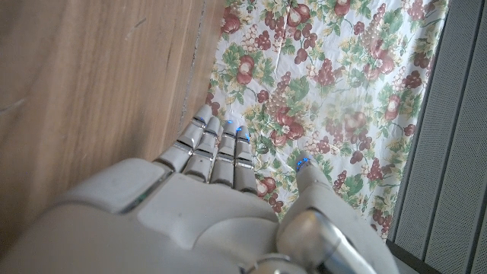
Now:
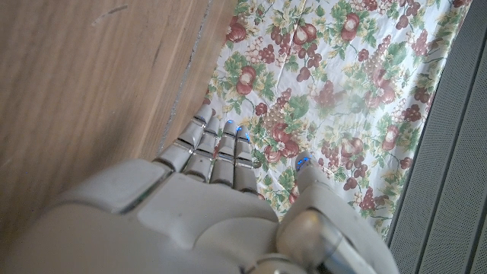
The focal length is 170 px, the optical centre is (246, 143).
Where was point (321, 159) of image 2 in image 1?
[326, 137]
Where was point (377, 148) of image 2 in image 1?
[380, 119]
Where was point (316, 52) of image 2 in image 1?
[311, 31]
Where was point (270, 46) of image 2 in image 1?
[265, 32]
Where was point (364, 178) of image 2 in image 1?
[369, 150]
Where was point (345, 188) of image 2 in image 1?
[352, 162]
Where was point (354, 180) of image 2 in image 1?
[360, 153]
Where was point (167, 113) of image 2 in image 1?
[179, 110]
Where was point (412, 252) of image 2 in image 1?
[423, 217]
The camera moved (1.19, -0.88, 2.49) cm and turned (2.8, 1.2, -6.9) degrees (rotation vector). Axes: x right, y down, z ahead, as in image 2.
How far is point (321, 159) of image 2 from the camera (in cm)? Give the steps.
Match in image 1: (326, 137)
Lens distortion: small
Corrected for the turn = (326, 137) rotated by (-2.8, -1.2, 6.9) degrees = (321, 155)
Parallax in y = 155 − 159 = -4 px, too small to triangulate
Depth ≈ 63.2 cm
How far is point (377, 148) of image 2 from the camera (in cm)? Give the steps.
Match in image 1: (380, 119)
Lens distortion: small
Corrected for the turn = (380, 119) rotated by (-2.8, -1.2, 6.9) degrees = (375, 143)
Parallax in y = 143 − 148 = -5 px, too small to triangulate
Depth ≈ 65.5 cm
